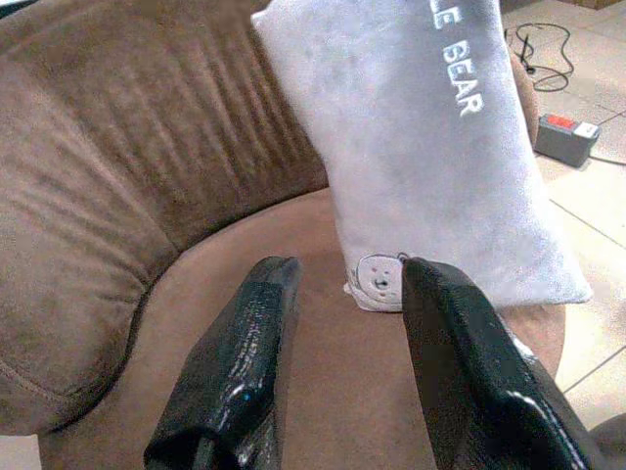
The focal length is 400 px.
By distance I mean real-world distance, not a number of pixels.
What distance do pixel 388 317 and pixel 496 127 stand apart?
273 mm

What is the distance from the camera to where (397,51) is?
0.358 m

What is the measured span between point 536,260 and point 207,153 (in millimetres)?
469

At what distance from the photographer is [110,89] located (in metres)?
0.523

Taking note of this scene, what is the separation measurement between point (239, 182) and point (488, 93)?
1.357 ft

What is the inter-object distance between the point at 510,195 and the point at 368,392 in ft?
0.885

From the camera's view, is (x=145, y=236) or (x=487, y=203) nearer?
(x=487, y=203)

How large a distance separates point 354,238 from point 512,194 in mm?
173

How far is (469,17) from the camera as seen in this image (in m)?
0.340

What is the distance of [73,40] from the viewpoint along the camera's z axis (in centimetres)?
50.2

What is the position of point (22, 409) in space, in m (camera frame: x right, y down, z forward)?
(-0.316, 0.184, 0.420)

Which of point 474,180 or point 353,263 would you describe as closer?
point 474,180

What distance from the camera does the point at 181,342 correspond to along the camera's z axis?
1.760 ft

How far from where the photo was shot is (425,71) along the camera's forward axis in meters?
0.357

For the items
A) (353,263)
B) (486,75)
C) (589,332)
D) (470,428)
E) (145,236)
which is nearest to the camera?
(470,428)

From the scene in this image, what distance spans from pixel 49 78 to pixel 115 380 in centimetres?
39.2

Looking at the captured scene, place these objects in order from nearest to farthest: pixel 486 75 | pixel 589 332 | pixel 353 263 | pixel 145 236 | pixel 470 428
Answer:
pixel 470 428 < pixel 486 75 < pixel 353 263 < pixel 145 236 < pixel 589 332

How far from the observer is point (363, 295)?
1.655 ft

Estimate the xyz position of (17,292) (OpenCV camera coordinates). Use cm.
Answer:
(-31.5, 5.8, 41.0)

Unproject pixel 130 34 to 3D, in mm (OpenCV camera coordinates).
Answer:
(-253, -272, 528)

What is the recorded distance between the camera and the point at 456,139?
0.374m

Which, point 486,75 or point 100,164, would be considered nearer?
point 486,75

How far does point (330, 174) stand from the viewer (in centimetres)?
45.2
